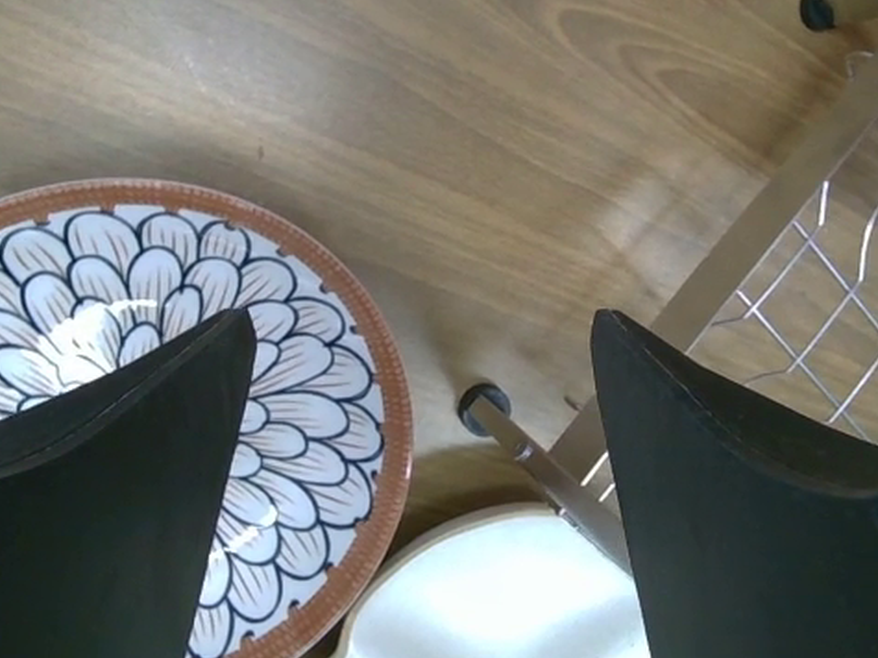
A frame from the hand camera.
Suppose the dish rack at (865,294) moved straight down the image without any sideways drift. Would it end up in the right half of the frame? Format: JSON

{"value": "yes"}

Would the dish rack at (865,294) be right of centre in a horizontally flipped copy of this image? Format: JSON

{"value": "no"}

